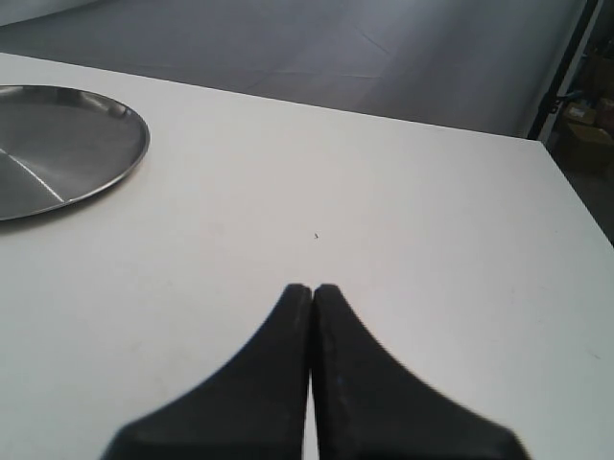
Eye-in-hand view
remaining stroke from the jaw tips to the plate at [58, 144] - 36.4 centimeters
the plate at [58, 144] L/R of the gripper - left
